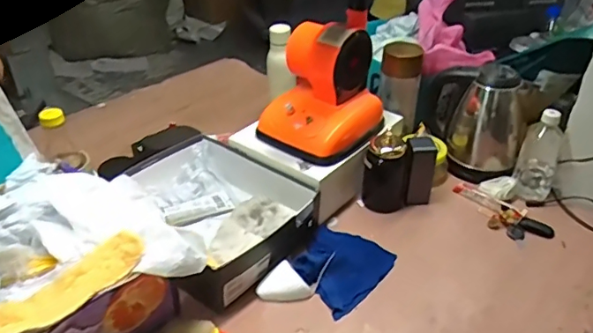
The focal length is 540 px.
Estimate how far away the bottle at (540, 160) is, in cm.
104.4
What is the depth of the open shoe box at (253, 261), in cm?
96.4
